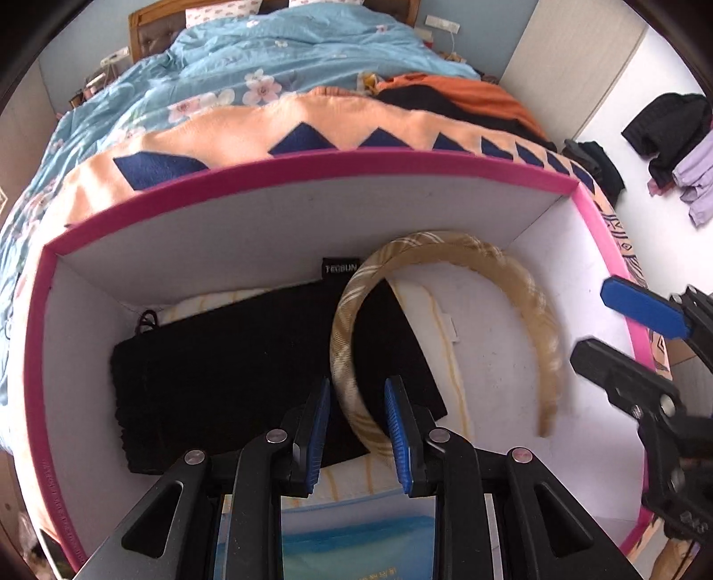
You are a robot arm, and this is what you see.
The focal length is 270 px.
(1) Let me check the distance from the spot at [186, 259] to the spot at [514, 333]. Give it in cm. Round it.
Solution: A string stretched from the spot at [186, 259] to the spot at [514, 333] would measure 22 cm.
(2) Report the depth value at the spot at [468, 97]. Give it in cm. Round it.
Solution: The depth of the spot at [468, 97] is 40 cm.
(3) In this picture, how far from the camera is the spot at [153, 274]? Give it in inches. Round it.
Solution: Along the camera's viewing axis, the spot at [153, 274] is 4 in out.
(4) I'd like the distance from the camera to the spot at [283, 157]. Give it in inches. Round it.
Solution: The camera sees the spot at [283, 157] at a depth of 3 in.
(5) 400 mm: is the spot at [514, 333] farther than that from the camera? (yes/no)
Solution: no
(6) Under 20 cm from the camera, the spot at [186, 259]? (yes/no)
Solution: yes
